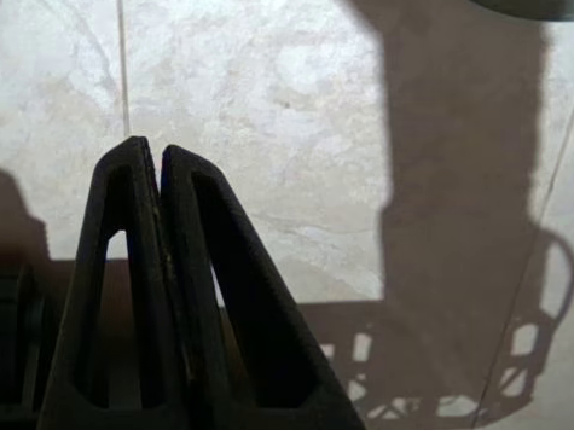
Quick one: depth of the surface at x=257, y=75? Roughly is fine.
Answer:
Approximately 0.52 m.
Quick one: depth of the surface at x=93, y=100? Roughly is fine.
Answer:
Approximately 0.51 m.
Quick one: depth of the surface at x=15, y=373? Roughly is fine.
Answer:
Approximately 0.49 m.
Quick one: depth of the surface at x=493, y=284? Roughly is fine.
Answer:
Approximately 0.67 m.
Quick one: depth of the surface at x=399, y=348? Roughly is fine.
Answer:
Approximately 0.70 m.
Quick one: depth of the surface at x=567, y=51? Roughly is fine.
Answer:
Approximately 0.55 m.
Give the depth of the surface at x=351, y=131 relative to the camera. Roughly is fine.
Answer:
Approximately 0.56 m.
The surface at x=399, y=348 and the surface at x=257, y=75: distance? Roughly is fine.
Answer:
Approximately 0.29 m.
